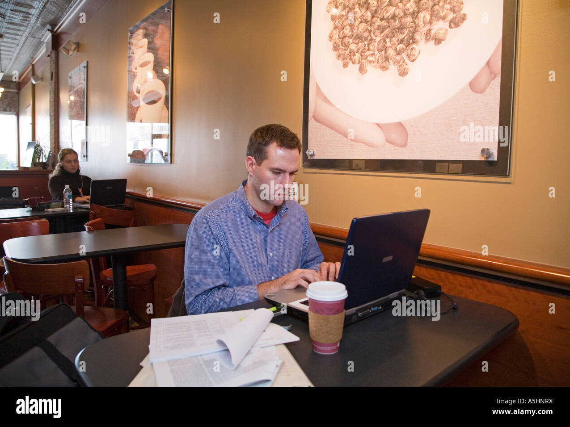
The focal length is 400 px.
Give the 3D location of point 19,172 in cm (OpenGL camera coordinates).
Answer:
(-455, 70, -683)

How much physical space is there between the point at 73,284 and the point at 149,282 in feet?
3.80

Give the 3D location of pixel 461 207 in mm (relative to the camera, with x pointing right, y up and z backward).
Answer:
(768, 24, -1745)

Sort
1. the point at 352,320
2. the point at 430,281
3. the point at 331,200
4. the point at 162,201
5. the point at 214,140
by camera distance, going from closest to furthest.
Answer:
the point at 352,320 < the point at 430,281 < the point at 331,200 < the point at 214,140 < the point at 162,201

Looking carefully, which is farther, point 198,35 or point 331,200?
point 198,35

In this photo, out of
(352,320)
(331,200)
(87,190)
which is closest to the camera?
(352,320)

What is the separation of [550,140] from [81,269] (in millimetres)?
2160

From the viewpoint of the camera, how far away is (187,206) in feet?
11.9

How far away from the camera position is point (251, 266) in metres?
1.71

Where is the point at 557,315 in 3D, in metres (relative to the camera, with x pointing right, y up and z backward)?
(0.99, -0.37, -1.46)

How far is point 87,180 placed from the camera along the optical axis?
5503 millimetres

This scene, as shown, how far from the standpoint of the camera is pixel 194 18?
142 inches

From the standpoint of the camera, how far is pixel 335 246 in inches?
90.5

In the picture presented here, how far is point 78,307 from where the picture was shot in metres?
2.12

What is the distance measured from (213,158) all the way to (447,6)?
2.19 m

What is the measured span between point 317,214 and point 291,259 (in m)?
0.63

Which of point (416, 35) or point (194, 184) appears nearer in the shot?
point (416, 35)

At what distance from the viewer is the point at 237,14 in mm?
3081

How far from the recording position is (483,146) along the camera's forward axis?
5.40 ft

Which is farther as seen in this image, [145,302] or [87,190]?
[87,190]

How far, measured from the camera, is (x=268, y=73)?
2771mm

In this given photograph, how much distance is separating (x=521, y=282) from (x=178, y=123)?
130 inches

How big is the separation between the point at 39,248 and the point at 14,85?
12.8 metres
